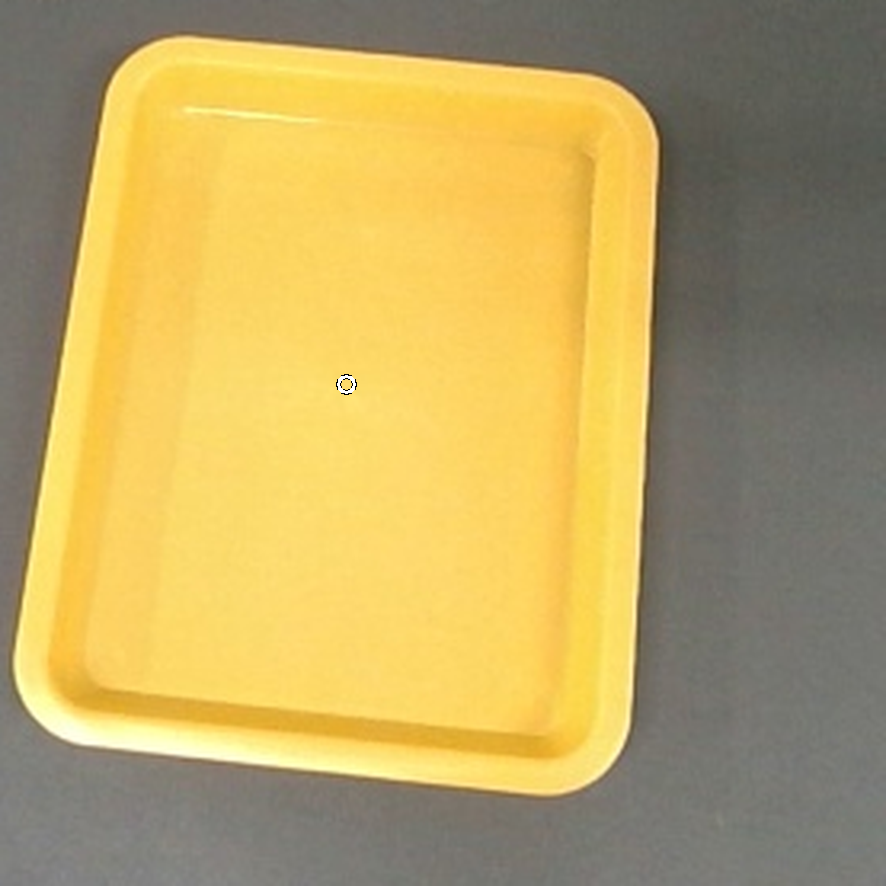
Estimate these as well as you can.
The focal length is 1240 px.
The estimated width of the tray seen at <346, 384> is 10 inches.
